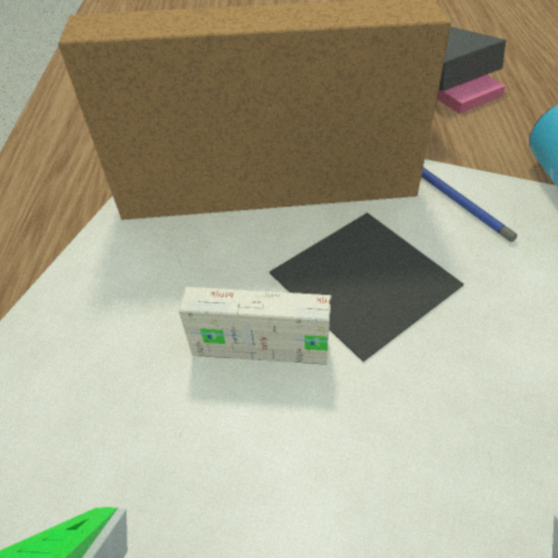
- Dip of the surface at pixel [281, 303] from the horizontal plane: 0°
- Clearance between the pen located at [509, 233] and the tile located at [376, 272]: 5 centimetres
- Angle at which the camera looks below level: 49°
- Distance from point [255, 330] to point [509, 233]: 19 centimetres
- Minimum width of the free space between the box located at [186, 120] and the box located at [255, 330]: 10 centimetres
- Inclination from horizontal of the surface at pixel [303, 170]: 90°
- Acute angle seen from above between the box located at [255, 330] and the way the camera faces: 80°
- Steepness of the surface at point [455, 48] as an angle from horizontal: 11°
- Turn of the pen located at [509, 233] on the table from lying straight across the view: 56°
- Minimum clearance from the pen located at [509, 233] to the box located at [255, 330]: 15 centimetres
